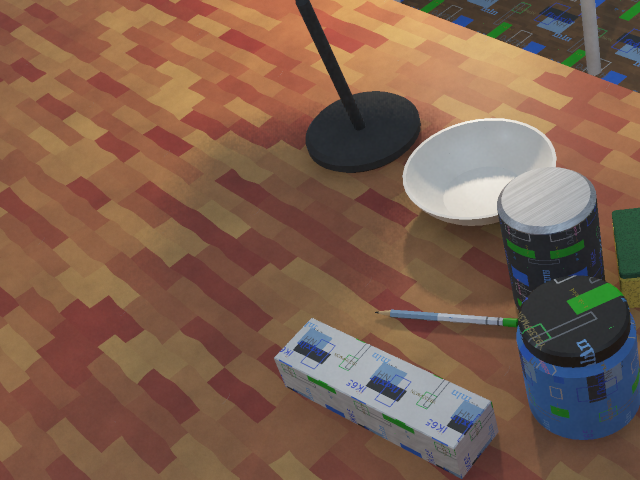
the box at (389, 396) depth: 83 centimeters
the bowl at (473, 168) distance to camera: 104 centimeters
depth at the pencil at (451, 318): 91 centimeters
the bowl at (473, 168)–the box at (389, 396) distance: 30 centimeters
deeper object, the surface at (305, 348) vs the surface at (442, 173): The surface at (442, 173)
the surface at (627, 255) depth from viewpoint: 87 centimeters
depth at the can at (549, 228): 81 centimeters
